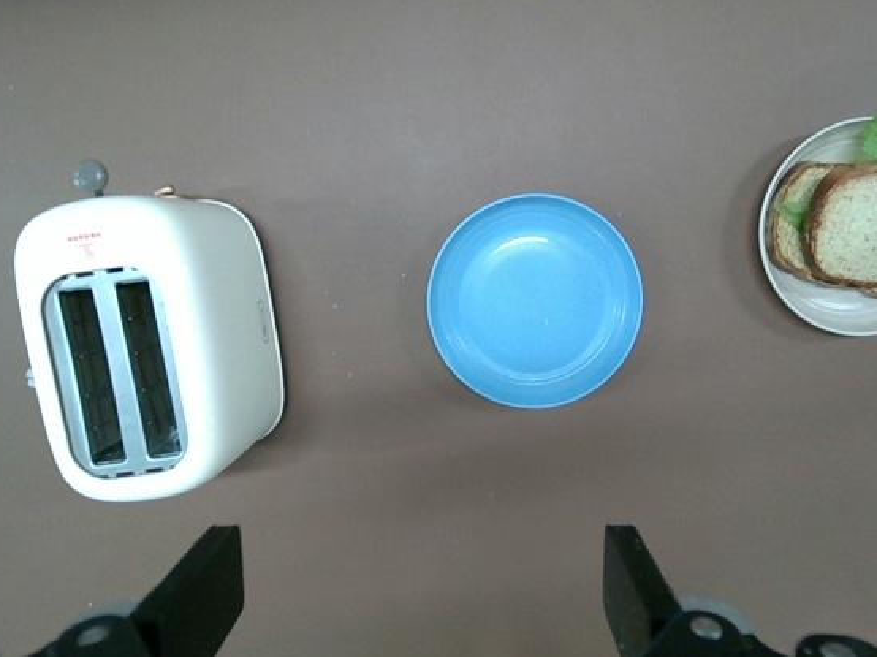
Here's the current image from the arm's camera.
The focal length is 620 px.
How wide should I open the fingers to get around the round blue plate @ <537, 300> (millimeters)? about 198mm
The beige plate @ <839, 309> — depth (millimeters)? about 577mm
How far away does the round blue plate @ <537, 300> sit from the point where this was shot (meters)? about 0.58m
